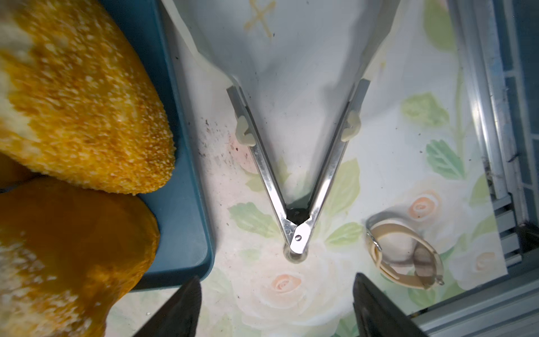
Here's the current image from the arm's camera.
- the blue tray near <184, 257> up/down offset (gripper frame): 2.5 in down.
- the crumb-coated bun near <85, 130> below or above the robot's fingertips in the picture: Above.
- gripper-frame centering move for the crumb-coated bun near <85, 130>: 4.0 in left; 2.5 in up.
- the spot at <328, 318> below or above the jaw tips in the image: Below.
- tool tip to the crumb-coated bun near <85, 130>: 5.0 in.
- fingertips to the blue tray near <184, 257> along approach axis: 2.9 in.
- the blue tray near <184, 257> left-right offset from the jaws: 3.4 in left.
